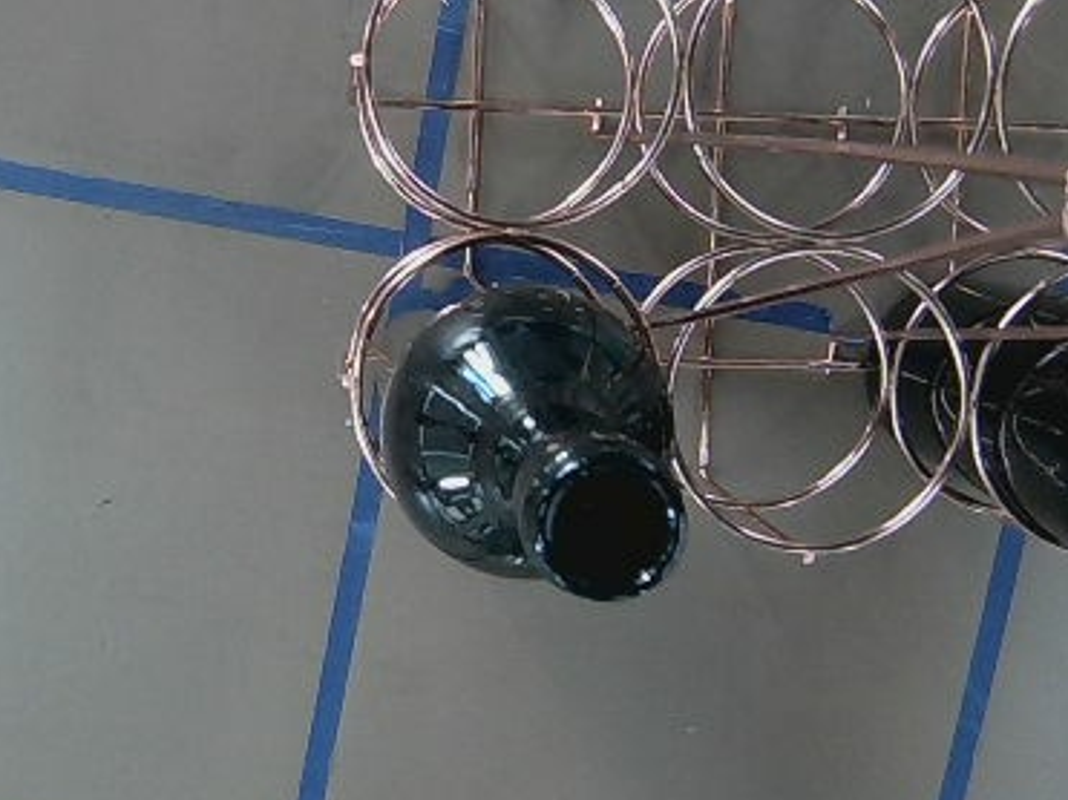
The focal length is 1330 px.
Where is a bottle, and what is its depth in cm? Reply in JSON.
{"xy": [528, 410], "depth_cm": 29.5}
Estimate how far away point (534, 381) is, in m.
0.304
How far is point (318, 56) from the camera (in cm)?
46.3
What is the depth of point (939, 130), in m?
0.473
